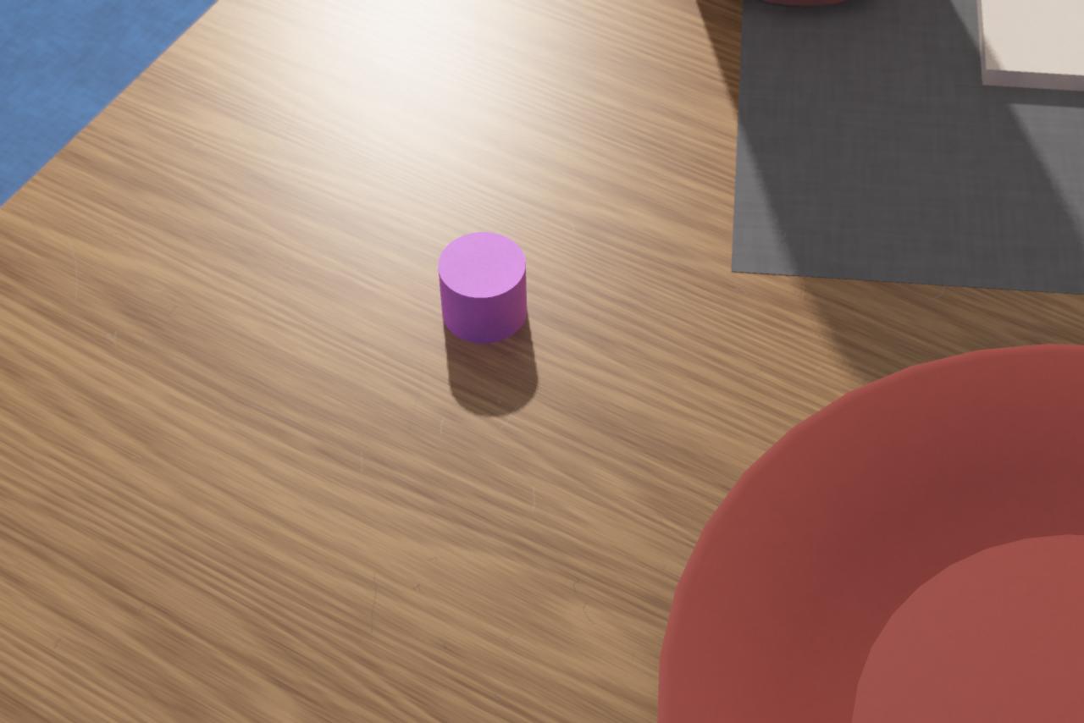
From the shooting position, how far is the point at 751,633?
17.16 inches

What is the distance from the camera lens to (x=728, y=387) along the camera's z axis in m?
0.502

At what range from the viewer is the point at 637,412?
0.497 m

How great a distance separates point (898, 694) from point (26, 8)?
1.415m

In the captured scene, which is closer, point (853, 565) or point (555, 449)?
point (853, 565)

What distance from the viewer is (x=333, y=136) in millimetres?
565

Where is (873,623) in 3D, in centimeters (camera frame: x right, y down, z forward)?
(8.3, 6.5, 44.9)

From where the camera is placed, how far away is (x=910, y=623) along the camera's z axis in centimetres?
45.0

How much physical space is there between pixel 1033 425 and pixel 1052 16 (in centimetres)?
17.5

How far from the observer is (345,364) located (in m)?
0.509

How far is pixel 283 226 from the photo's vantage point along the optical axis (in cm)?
54.2

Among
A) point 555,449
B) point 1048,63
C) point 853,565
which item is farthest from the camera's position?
point 1048,63

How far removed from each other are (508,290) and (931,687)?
0.511ft

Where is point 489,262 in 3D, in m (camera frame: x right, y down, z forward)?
(-0.015, -0.028, 0.505)

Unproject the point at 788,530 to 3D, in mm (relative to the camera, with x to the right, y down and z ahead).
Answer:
(62, 42, 452)

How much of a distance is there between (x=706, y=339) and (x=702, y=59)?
11.7 centimetres

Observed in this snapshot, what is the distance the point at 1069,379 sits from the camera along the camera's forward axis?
18.74 inches

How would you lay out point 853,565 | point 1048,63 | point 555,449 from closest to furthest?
point 853,565 < point 555,449 < point 1048,63

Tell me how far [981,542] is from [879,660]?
0.045 m

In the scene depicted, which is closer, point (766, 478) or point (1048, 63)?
point (766, 478)

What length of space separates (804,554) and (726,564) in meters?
0.023

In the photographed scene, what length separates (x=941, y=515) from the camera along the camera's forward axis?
465 mm

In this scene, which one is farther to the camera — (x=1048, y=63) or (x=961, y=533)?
(x=1048, y=63)
